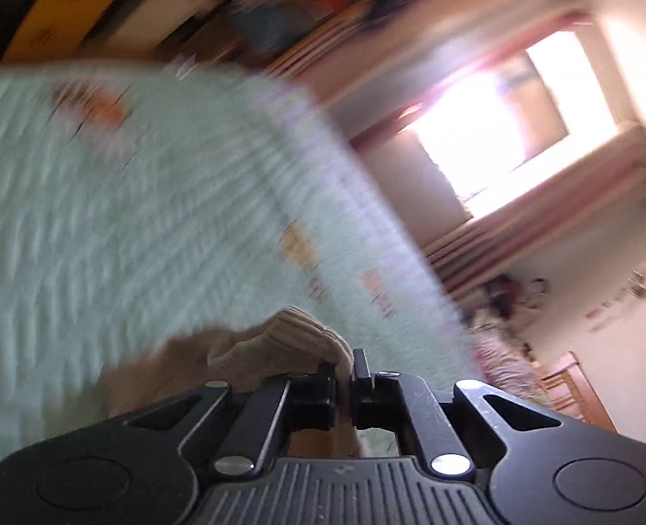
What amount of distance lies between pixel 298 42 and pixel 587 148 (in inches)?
84.80

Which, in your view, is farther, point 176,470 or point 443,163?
point 443,163

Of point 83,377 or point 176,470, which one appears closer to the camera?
point 176,470

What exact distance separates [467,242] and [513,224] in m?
0.382

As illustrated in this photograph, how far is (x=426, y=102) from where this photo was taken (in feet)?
6.905

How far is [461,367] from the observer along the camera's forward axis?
3.894 ft

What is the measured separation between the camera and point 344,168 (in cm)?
133.3

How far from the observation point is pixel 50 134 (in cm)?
21.3

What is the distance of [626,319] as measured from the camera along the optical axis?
73.53 inches

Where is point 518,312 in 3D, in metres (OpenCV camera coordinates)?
(1.473, 0.378, 2.501)

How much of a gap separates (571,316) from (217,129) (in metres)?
2.720

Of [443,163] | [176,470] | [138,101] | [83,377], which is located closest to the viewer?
[176,470]

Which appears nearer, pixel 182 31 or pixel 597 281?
pixel 182 31

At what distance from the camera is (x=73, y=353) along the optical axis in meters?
0.169

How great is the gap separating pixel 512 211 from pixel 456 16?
1402mm

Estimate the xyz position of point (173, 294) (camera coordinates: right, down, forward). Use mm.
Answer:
(-118, 24, 273)

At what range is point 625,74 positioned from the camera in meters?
1.731

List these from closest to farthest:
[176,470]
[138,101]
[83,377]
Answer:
[176,470], [83,377], [138,101]

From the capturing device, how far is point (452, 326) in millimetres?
1513

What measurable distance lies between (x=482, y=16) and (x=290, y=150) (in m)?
1.964

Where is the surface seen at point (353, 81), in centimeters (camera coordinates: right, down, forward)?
(17.0, -108.4, 202.4)

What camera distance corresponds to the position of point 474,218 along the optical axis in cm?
245.7

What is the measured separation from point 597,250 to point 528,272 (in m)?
0.704
